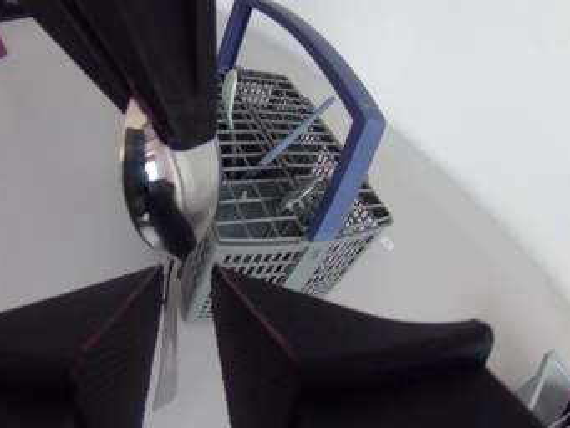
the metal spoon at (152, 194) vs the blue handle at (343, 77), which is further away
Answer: The blue handle
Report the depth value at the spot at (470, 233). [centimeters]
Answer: 55.0 centimeters
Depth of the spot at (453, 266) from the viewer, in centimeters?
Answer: 47.9 centimeters
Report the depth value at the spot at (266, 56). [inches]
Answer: 28.9 inches
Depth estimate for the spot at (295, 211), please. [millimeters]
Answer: 256 millimeters
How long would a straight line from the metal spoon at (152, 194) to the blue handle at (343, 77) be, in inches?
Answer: 6.0 inches
